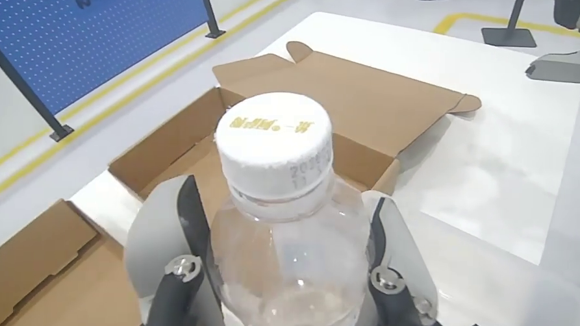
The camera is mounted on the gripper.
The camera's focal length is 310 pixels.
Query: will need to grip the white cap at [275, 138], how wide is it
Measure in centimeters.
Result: 3.1 cm.
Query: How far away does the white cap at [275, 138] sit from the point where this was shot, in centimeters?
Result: 8.4 cm.
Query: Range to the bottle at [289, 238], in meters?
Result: 0.098 m.
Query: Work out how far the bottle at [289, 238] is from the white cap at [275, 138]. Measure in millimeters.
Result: 32 mm.
